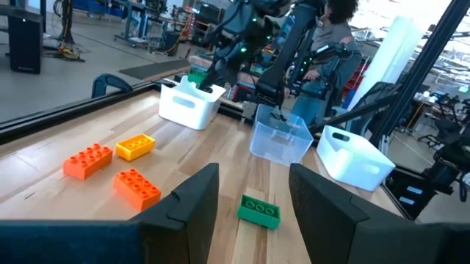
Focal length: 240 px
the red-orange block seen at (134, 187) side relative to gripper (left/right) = left
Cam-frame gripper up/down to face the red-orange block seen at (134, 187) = down
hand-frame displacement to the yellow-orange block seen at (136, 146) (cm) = left by 19, down by 10 and forward by 28
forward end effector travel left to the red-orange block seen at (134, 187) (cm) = 18
